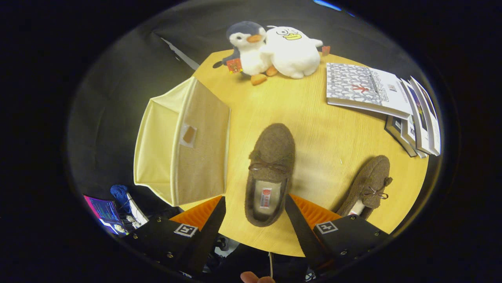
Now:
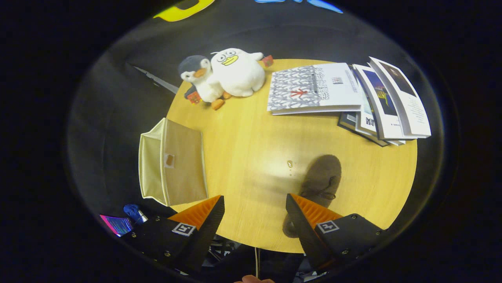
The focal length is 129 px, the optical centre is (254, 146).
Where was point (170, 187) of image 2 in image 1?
[183, 175]
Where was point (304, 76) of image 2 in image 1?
[362, 74]
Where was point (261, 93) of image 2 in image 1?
[312, 79]
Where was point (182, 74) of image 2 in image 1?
[233, 35]
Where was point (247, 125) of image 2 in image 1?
[296, 109]
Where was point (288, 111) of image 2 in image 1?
[348, 103]
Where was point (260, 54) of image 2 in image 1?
[320, 42]
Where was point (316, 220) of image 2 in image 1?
on the gripper
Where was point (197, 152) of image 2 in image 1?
[223, 132]
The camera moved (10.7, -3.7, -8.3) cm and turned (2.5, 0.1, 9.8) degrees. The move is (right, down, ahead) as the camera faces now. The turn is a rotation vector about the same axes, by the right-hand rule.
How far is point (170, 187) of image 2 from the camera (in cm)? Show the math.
Match in image 1: (183, 175)
Lens distortion: too large to triangulate
Estimated depth ≈ 26.0 cm
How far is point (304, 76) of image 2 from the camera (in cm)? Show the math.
Match in image 1: (362, 74)
Lens distortion: too large to triangulate
Estimated depth ≈ 28.3 cm
